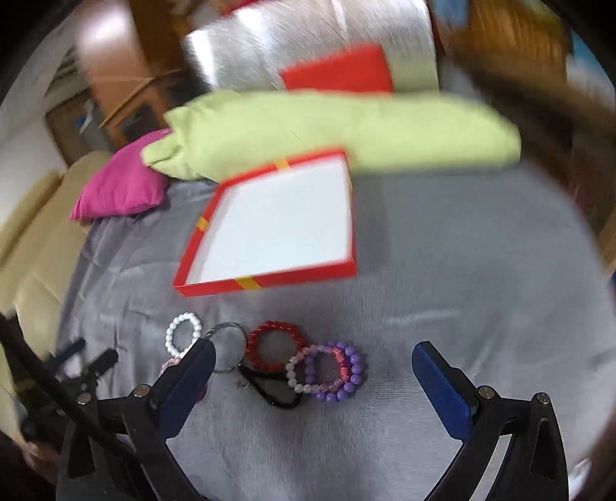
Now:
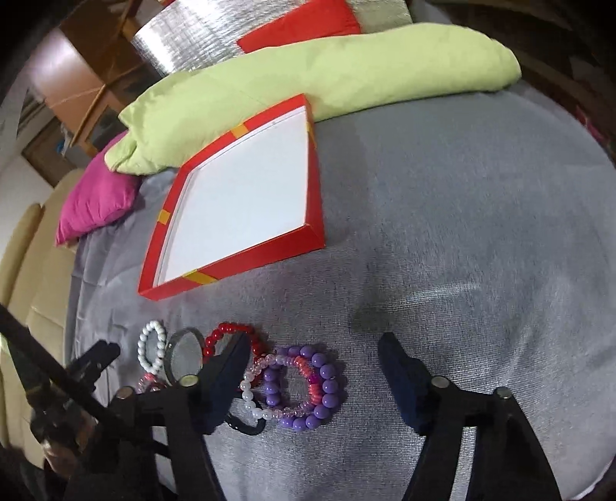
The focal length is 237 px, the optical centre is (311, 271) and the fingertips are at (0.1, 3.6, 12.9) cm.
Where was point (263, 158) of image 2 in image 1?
[305, 196]
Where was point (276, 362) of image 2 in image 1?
[318, 350]
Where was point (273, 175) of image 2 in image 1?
[315, 213]
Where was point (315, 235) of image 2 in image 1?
[353, 267]
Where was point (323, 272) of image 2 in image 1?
[354, 293]
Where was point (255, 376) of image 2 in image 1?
[299, 360]
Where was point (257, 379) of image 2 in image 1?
[299, 363]
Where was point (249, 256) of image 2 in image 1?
[293, 274]
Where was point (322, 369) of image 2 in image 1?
[352, 357]
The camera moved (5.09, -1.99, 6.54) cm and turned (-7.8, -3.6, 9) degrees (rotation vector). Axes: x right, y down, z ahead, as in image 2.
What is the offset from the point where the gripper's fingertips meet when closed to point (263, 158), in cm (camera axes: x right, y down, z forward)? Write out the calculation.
Match in image 1: (305, 196)
Lens distortion: too large to triangulate
Depth by eye ≈ 27.9 cm
Right of the camera ≈ -6.3 cm
Down from the camera ≈ -14.7 cm
From the fingertips = (right, down, depth) - fingertips = (-6.3, -14.7, 27.9) - (0.1, 3.6, 12.9) = (-6.4, -18.3, 15.0) cm
Would closing now pinch that exact spot? no
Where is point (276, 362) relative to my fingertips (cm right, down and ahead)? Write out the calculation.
Match in image 1: (318, 350)
Lens distortion: small
Corrected for the turn = (318, 350) rotated by (7.8, 3.6, -9) degrees = (342, 313)
Disparity in x = 342 - 276 = 66 px
Pixels from centre = 342 - 311 = 31 px
Depth = (focal length * move right - pixels from centre * move ahead) / disparity = (237 * 5.09 - 31 * 6.54) / 66 = (1206.33 - 202.74) / 66 = 1003.59 / 66 = 15.2 cm
Right of the camera ≈ -2.4 cm
Down from the camera ≈ 6.2 cm
From the fingertips = (right, down, depth) - fingertips = (-2.4, 6.2, 15.2) - (0.1, 3.6, 12.9) = (-2.5, 2.6, 2.3) cm
Would closing now pinch that exact spot? no
